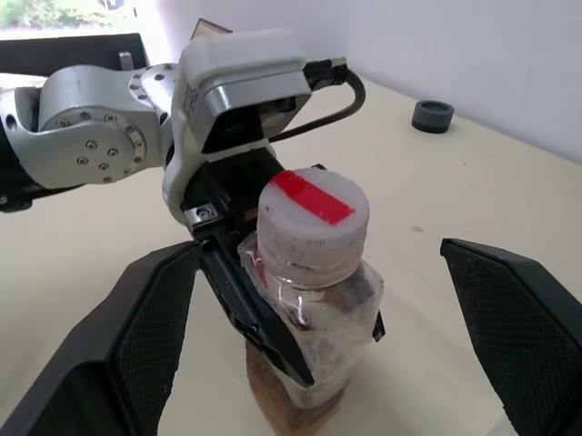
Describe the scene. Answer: A white and black robot arm with a gripper is at a clear container with a whitish lid on a pale tabletop. Dark gripper fingers reach in from the left and right edges of the view. A small dark round object sits farther back on the table, near a pale wall.
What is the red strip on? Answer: The red strip is on top of the container's whitish lid.
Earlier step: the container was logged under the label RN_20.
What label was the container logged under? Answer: RN_20
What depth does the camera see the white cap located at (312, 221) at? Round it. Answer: The depth is 5 in.
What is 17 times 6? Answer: 17 times 6 is 102.
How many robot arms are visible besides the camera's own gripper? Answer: One
